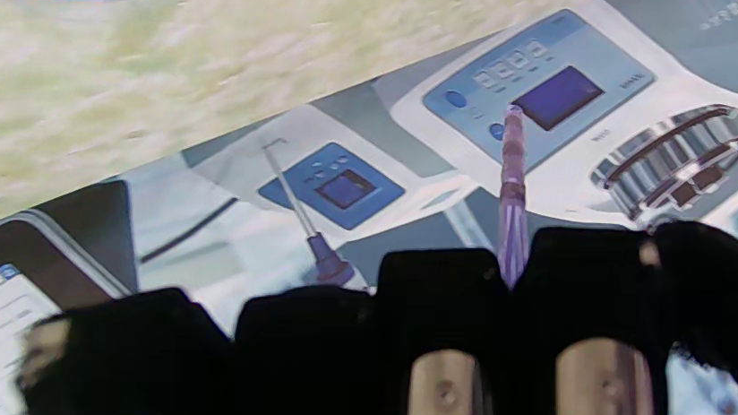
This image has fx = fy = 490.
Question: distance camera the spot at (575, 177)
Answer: It's about 620 millimeters away.

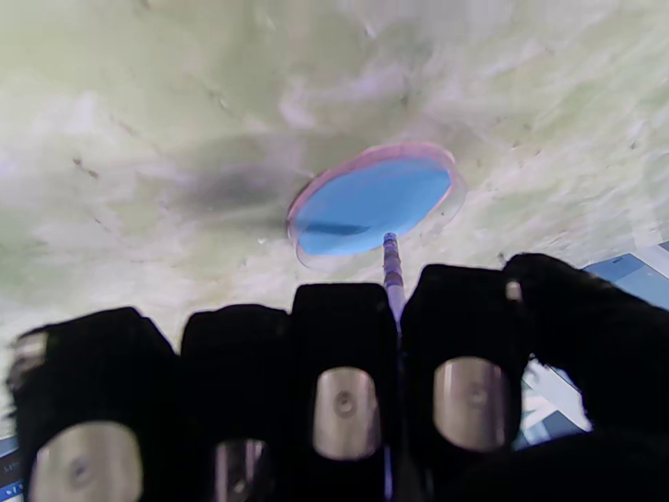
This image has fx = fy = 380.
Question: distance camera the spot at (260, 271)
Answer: It's about 215 millimeters away.

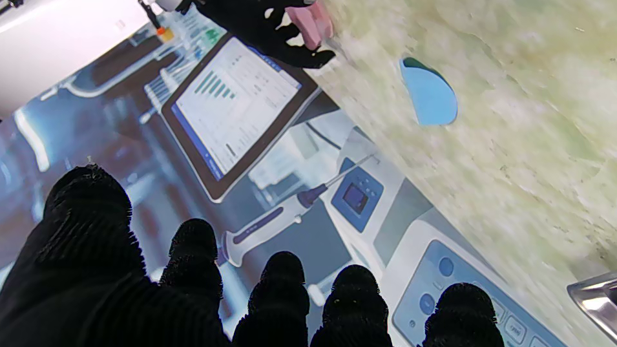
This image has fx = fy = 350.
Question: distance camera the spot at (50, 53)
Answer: It's about 2724 millimeters away.

